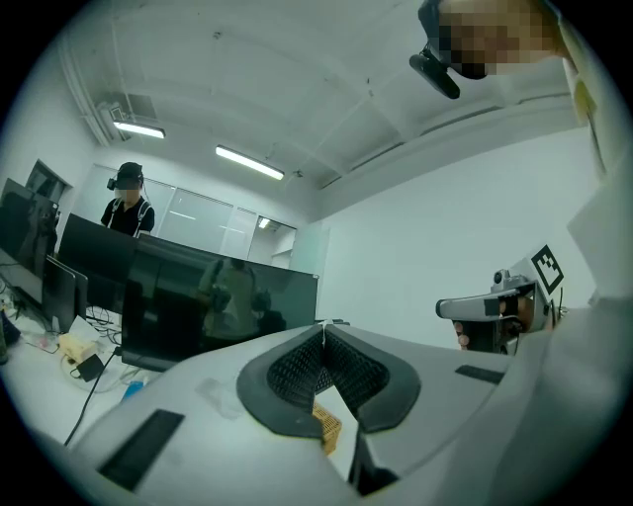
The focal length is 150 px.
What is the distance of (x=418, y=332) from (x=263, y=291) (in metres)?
1.364

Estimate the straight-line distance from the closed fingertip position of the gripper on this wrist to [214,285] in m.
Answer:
0.401

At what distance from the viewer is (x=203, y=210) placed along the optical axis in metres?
2.222

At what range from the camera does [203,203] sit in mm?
2224

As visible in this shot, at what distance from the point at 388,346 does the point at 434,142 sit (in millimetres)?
2522

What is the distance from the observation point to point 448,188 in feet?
3.783

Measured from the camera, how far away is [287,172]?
3017 millimetres

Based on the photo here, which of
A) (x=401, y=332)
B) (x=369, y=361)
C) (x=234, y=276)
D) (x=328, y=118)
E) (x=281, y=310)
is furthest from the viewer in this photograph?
(x=328, y=118)

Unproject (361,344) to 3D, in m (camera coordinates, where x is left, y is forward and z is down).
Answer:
(-0.024, 0.074, 0.052)

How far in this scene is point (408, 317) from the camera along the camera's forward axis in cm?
119.9

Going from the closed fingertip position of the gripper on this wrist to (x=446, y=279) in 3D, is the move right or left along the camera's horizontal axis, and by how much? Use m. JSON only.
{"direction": "right", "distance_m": 1.069}

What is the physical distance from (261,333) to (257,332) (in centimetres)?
1.3

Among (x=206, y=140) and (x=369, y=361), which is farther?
(x=206, y=140)

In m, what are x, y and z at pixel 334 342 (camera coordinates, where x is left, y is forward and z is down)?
(-0.011, 0.093, 0.062)

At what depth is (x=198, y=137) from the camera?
6.753 ft

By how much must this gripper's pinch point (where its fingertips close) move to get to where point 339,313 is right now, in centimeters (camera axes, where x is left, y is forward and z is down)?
(-26.7, 180.7, 78.0)

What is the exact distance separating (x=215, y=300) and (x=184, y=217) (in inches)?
107.57

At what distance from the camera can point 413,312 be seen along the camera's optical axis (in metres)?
1.179

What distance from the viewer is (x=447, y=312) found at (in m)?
0.147

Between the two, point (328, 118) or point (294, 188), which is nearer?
point (328, 118)

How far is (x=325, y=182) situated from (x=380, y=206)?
7.299 feet

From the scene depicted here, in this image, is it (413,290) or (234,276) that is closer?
(234,276)

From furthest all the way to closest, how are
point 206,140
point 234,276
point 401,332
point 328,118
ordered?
point 206,140, point 328,118, point 401,332, point 234,276

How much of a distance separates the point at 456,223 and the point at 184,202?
3791 millimetres

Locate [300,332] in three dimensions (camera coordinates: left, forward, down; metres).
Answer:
(0.013, 0.096, 0.056)

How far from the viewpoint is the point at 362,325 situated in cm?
158.6

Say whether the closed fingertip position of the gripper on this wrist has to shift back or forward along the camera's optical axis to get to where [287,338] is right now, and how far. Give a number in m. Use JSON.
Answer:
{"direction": "back", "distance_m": 0.025}
